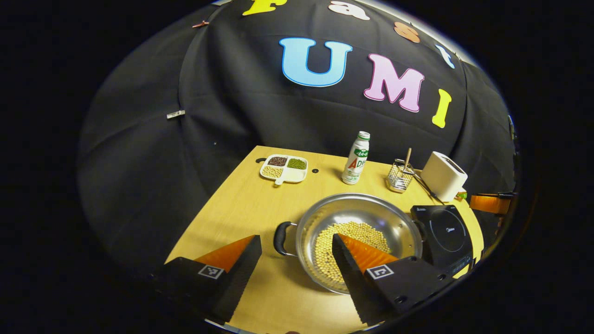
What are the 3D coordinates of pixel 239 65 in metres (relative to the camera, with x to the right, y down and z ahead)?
(-0.260, -0.539, 0.479)

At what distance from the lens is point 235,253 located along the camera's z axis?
10.1 centimetres

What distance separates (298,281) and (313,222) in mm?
153

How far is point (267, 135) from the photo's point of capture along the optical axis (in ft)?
2.273

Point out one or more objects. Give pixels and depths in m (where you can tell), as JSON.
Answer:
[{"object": "black induction cooktop", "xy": [445, 229]}, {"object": "steel pot", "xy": [357, 208], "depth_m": 0.347}, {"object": "wooden table", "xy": [241, 204], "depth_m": 0.381}]

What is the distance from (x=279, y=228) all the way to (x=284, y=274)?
11.4 centimetres

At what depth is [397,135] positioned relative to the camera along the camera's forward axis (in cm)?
66.3

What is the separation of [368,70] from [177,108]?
953 millimetres

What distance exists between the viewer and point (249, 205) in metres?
0.383

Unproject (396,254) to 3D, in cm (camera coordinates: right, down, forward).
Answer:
(23.4, 22.7, 23.4)

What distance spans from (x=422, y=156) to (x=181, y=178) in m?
1.349

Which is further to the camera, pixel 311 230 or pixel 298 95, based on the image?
pixel 298 95

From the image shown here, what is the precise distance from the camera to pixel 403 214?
0.285m

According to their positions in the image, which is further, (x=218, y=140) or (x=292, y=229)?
(x=218, y=140)

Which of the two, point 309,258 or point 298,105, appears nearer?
point 309,258

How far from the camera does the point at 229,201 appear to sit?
0.383 meters

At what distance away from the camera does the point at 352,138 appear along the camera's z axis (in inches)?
28.14

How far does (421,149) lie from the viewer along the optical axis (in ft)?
2.106
